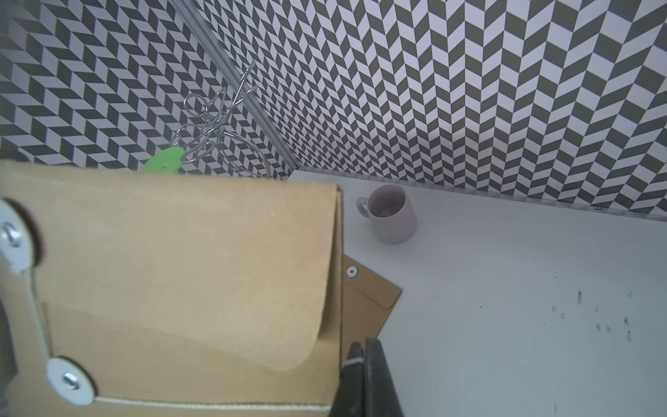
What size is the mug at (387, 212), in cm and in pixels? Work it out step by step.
True span ≈ 12.3 cm
Edge pixels: (376, 190), (402, 241)
Span in the image = √((402 - 376)² + (241 - 190)²) = 57 px
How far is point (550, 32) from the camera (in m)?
0.288
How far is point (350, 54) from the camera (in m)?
0.449
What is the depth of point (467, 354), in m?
0.363
